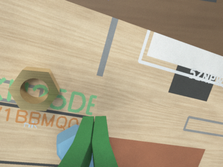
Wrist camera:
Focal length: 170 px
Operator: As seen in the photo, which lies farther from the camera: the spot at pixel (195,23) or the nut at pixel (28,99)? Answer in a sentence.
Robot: From the camera's viewpoint, the farther of the spot at pixel (195,23) and the nut at pixel (28,99) is the spot at pixel (195,23).
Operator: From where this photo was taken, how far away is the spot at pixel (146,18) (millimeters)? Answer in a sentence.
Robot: The spot at pixel (146,18) is at a depth of 131 millimeters.
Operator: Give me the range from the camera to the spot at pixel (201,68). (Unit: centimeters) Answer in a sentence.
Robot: The camera is separated from the spot at pixel (201,68) by 15.3 centimeters.
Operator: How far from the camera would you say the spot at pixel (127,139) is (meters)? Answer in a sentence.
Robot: The camera is separated from the spot at pixel (127,139) by 0.151 meters.
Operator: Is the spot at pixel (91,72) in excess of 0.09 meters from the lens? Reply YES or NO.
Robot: YES
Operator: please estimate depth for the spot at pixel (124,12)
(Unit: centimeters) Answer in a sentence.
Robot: The estimated depth of the spot at pixel (124,12) from the camera is 12.6 centimeters.
